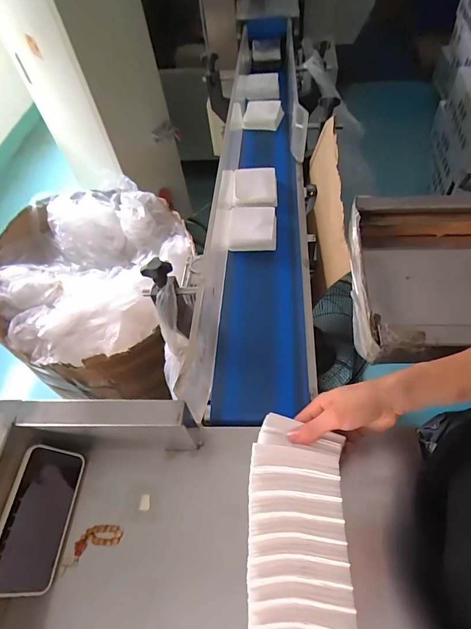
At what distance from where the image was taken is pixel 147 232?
1133 mm

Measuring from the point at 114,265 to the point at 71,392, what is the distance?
0.414 meters

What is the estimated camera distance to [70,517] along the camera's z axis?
0.426 meters

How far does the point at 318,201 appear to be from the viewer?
0.757m

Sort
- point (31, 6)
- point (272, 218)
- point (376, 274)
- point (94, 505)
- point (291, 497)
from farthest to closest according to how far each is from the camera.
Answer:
point (31, 6) > point (376, 274) > point (272, 218) > point (94, 505) > point (291, 497)

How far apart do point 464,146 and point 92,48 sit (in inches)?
56.59

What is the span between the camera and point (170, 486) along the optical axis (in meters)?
0.459

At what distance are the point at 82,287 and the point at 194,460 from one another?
2.551ft

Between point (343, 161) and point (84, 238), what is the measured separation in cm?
84.8

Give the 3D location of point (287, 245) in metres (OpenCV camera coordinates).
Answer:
(0.106, -0.136, 0.702)

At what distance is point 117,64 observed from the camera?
1428 millimetres

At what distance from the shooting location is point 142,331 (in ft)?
3.389

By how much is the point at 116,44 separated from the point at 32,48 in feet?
1.309

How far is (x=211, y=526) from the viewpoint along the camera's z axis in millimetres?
444

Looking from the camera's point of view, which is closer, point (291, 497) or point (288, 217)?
point (291, 497)

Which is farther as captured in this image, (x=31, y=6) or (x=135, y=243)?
(x=31, y=6)

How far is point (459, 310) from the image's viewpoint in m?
1.210

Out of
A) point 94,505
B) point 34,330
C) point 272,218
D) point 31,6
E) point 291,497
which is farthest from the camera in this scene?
point 31,6

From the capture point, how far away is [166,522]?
1.449ft

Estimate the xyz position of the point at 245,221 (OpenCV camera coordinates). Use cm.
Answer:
(2.2, -17.7, 69.4)

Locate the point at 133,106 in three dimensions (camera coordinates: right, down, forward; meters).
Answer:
(-0.414, -0.850, 1.542)

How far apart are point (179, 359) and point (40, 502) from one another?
0.351 meters

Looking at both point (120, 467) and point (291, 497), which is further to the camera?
point (120, 467)
